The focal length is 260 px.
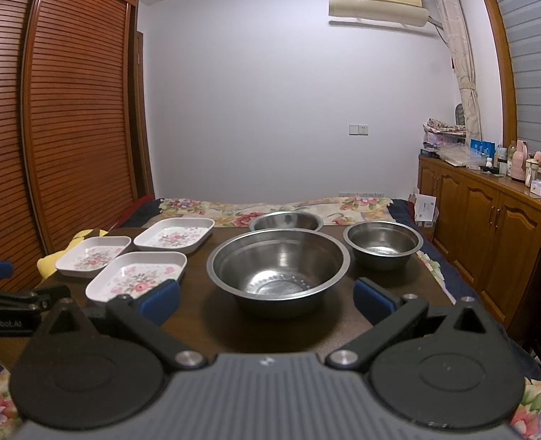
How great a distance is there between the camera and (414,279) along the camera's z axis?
0.34m

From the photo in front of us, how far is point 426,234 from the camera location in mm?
1804

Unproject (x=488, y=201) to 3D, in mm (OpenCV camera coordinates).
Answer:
(1199, -100, 1077)

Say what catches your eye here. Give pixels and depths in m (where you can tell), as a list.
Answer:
- floral cover [267, 206]
- large bowl [279, 269]: 0.376 m
- small bowl [383, 244]: 0.428 m
- wooden cabinet [488, 220]: 1.082 m

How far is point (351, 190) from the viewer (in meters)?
2.25

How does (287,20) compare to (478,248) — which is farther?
(287,20)

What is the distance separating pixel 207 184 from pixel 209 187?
29mm

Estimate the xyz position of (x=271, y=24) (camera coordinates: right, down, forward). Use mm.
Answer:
(12, -1689, 1815)

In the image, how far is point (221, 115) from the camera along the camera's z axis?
7.045ft

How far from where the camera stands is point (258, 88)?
203.5 cm

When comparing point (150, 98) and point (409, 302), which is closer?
point (409, 302)

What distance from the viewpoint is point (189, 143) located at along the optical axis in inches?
89.08

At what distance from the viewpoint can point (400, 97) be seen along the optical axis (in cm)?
190.2

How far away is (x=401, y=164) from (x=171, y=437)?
2441 millimetres

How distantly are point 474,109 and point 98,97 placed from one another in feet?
8.17

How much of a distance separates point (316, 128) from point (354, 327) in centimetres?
206.2

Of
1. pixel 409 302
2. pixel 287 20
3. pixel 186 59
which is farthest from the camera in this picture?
pixel 186 59

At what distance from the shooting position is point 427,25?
1.60m
